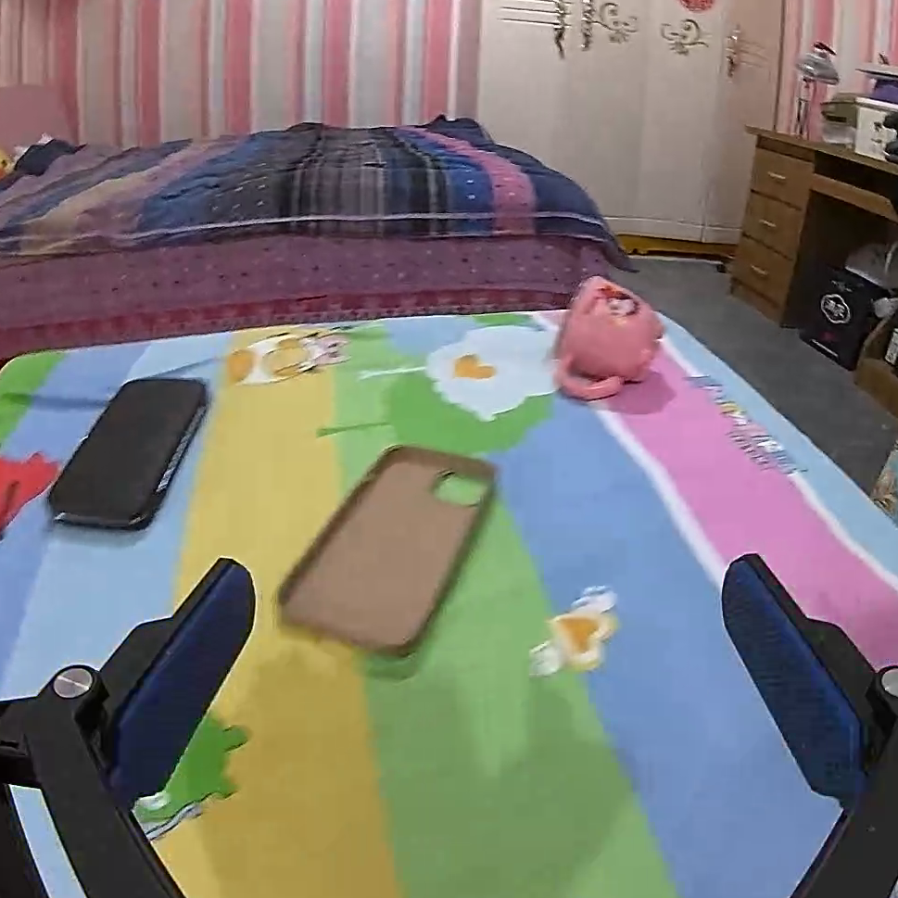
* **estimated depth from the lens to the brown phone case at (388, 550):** 29.1 cm
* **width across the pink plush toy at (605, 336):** 8.0 cm
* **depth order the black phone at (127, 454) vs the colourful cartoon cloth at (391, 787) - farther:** the black phone
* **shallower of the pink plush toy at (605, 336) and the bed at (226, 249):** the pink plush toy
